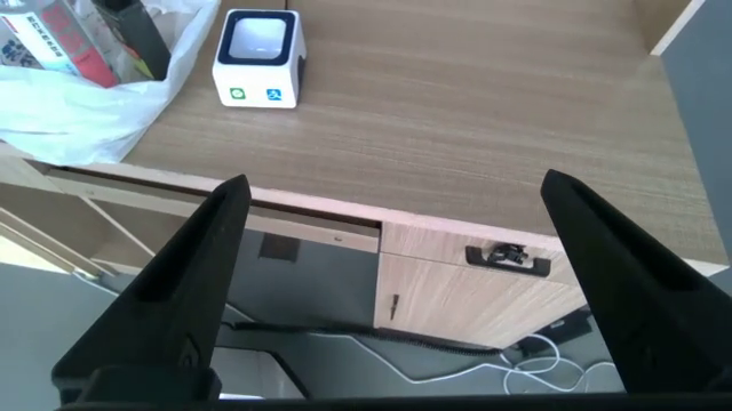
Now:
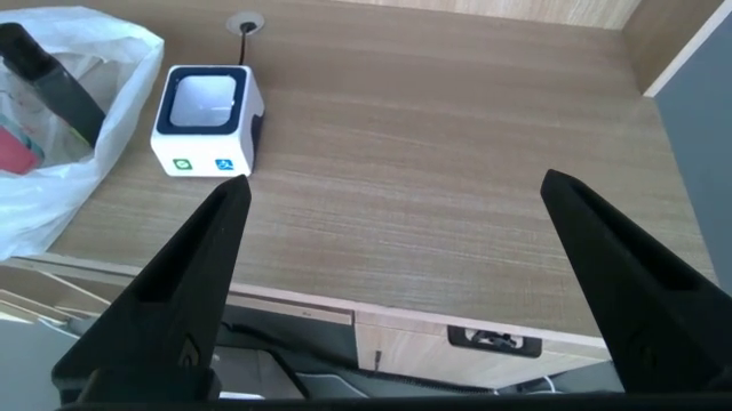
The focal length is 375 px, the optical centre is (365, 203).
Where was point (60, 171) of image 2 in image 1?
[139, 88]
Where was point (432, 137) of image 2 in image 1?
[456, 82]
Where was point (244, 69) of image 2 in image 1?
[293, 13]
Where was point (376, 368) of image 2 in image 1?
[391, 322]
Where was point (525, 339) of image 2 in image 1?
[536, 260]
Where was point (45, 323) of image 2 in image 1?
[78, 277]
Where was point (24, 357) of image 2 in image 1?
[60, 308]
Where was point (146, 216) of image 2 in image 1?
[205, 137]
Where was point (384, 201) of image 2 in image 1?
[413, 132]
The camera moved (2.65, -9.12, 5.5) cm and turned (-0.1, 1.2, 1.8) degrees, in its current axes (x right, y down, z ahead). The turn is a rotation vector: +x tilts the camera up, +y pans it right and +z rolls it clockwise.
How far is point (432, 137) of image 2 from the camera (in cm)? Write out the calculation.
In image 1: (456, 82)
Lens distortion: small
Corrected for the turn = (456, 82) rotated by (0.1, -1.2, -1.8) degrees = (444, 79)
Disparity in y = 79 - 137 = -58 px
Pixels from centre = 79 - 203 = -124 px
Depth = (focal length × move down - pixels from centre × move ahead) / disparity = (375 × (-9.12) - (-124) × 5.5) / (-58) = (-3420 - (-682)) / (-58) = -2738 / (-58) = 47.2 cm
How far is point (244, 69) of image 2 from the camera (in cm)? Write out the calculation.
In image 1: (293, 13)
Lens distortion: small
Corrected for the turn = (293, 13) rotated by (0.1, -1.2, -1.8) degrees = (279, 14)
Disparity in y = 14 - 69 = -55 px
Pixels from centre = 14 - 203 = -189 px
Depth = (focal length × move down - pixels from centre × move ahead) / disparity = (375 × (-9.12) - (-189) × 5.5) / (-55) = (-3420 - (-1039.5)) / (-55) = -2380.5 / (-55) = 43.3 cm
